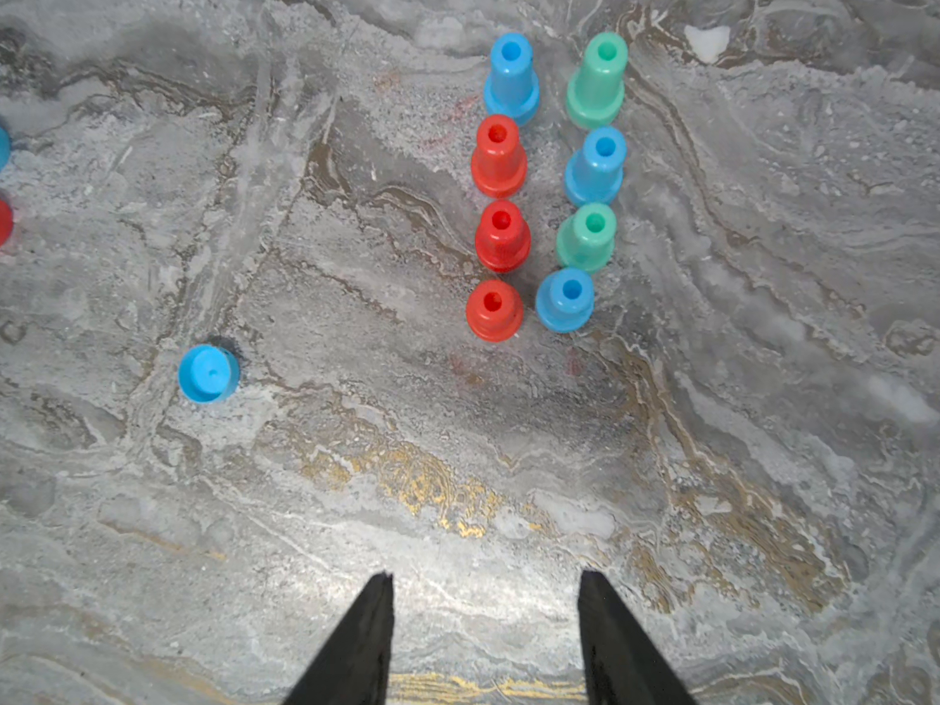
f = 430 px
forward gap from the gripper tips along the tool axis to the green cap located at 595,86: 5.8 inches
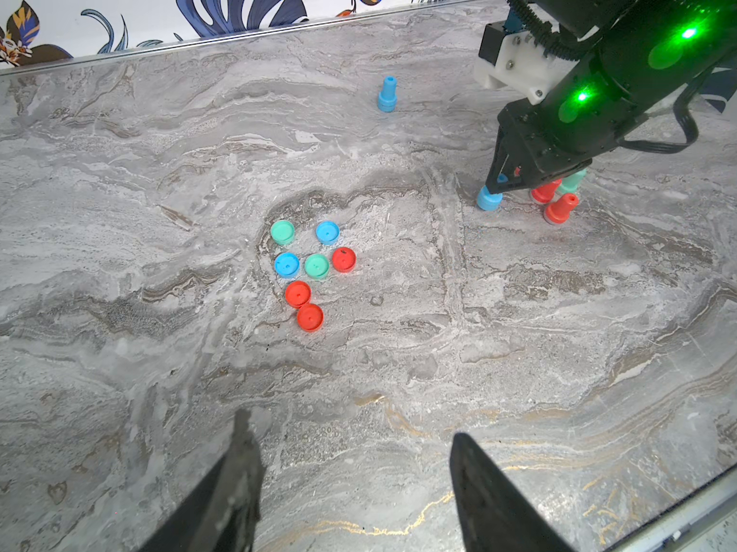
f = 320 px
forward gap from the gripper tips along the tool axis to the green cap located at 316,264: 9.9 inches
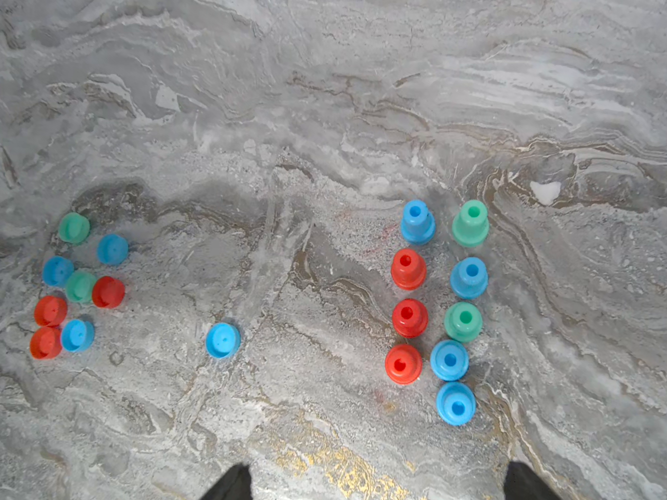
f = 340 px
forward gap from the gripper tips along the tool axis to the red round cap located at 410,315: 5.3 inches
